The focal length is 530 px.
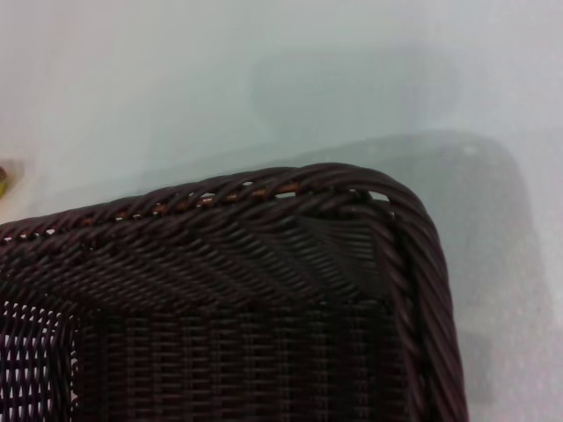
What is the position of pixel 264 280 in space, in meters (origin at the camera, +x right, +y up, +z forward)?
(-0.011, -0.034, 0.263)

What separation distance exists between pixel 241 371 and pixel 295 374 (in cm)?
3.2

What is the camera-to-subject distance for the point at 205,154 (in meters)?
0.34

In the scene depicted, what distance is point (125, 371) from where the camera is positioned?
0.32 meters

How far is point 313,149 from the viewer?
307mm

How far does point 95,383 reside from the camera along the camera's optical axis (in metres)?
0.33

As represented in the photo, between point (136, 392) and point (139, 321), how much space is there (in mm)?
41

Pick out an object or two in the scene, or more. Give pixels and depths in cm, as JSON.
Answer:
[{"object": "black basket", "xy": [265, 291], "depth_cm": 27.7}]

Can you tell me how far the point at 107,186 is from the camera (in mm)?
366

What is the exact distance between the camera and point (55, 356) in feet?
1.09

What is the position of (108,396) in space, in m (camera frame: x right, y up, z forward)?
(-0.108, -0.111, 0.325)

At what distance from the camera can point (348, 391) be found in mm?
264

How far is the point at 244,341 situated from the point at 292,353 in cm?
3.0

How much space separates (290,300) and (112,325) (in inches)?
4.87

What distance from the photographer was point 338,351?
0.884 ft
